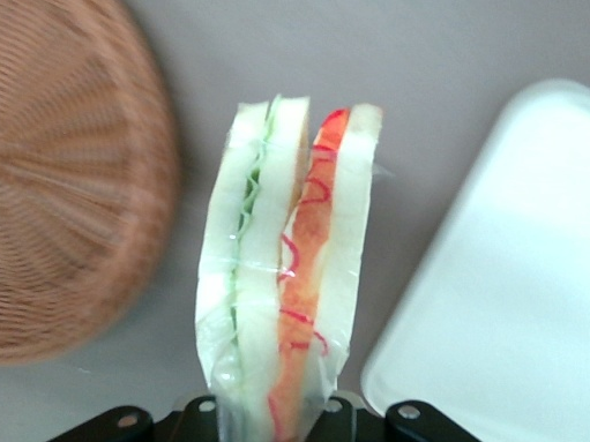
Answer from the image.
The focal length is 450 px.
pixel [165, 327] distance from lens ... 13.7 inches
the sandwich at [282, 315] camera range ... 4.4 inches
